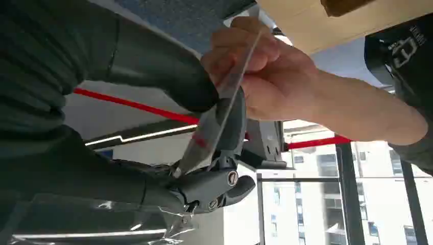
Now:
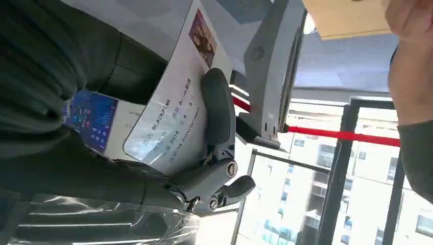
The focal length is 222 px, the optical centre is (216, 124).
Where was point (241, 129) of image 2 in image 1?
[246, 157]
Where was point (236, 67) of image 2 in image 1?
hidden
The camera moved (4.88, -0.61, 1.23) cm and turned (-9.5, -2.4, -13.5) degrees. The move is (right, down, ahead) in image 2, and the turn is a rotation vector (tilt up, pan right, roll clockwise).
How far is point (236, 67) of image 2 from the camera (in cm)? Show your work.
In image 1: hidden, so can't triangulate
Estimated depth ~ 311.7 cm
